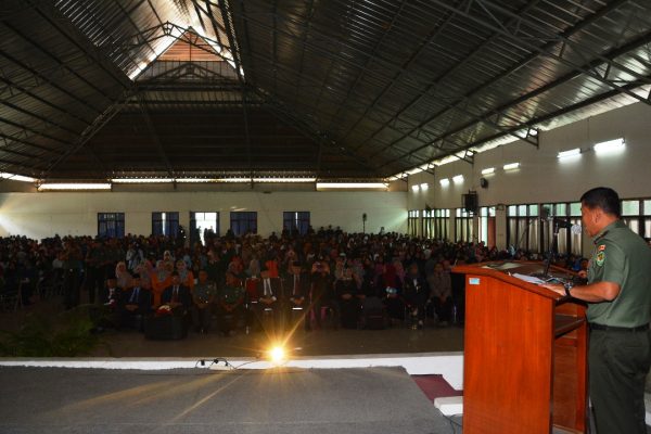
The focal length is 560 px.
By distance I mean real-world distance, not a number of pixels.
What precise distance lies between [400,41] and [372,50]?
1329 mm

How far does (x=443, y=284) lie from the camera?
1044 centimetres

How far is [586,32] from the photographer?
933 cm

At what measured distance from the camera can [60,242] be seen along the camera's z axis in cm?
1953

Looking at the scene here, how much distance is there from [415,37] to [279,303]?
21.6ft

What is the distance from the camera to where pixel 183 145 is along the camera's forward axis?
29.7 m

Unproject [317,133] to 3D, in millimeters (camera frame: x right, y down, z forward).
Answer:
(-425, -4339, 29125)

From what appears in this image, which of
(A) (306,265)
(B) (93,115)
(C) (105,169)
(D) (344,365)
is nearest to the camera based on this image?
(D) (344,365)

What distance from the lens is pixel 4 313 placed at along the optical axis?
11.6 meters

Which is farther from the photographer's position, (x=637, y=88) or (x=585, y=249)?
(x=585, y=249)

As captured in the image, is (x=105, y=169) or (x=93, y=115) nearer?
(x=93, y=115)

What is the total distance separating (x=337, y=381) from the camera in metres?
3.82

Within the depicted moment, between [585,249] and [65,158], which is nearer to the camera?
[585,249]

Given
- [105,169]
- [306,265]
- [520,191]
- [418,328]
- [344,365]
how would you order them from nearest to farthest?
1. [344,365]
2. [418,328]
3. [306,265]
4. [520,191]
5. [105,169]

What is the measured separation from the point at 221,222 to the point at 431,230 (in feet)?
40.4

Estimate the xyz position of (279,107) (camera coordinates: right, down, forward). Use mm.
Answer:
(-2271, -5370, 27438)

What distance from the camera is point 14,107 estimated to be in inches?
815

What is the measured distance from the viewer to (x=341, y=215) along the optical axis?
1287 inches

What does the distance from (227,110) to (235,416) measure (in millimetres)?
25478

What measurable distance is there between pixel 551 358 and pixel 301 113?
24.8 meters

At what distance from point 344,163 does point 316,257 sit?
1922 centimetres

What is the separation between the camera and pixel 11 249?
16641mm

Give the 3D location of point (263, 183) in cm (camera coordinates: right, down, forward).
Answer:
(-372, -197, 3319)
